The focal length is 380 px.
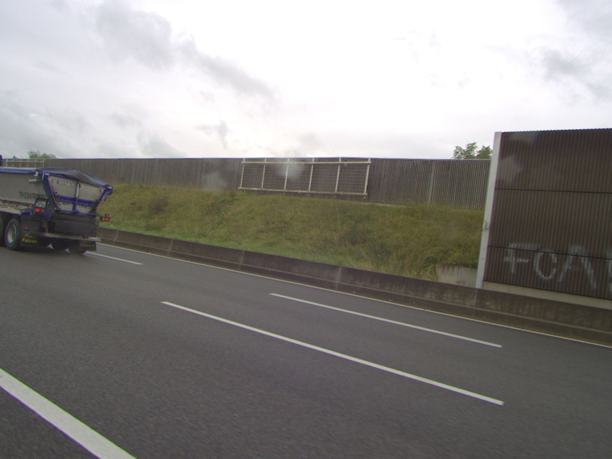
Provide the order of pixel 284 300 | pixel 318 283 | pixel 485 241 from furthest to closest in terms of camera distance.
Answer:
pixel 318 283 → pixel 485 241 → pixel 284 300

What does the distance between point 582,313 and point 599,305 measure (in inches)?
66.9

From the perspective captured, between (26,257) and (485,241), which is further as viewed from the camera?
(485,241)

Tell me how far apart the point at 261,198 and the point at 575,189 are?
60.5 ft

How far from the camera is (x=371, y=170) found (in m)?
24.0

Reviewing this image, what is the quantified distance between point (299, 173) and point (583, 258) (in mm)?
17989

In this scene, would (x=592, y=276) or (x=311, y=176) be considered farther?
(x=311, y=176)

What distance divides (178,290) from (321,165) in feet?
59.0

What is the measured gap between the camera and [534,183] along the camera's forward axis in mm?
12994

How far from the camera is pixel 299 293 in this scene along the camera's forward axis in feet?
38.8

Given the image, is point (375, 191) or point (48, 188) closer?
point (48, 188)

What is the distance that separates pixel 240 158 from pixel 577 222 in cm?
2290

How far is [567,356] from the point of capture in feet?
25.6

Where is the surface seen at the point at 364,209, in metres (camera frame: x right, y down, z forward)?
(3.46, -1.13, 22.21)

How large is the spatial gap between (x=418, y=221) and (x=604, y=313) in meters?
9.61

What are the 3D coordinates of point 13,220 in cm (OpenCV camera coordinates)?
(-997, -28, 1286)

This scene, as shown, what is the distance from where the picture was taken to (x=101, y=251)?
13.7 metres

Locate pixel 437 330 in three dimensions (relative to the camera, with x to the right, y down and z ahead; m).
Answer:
(2.98, 2.22, 8.54)

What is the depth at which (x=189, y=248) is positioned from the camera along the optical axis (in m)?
19.4

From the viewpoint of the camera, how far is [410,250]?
17.4 metres

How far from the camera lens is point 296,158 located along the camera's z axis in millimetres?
27037

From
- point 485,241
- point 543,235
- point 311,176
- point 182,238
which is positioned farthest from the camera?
point 311,176

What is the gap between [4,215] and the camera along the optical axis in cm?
1539
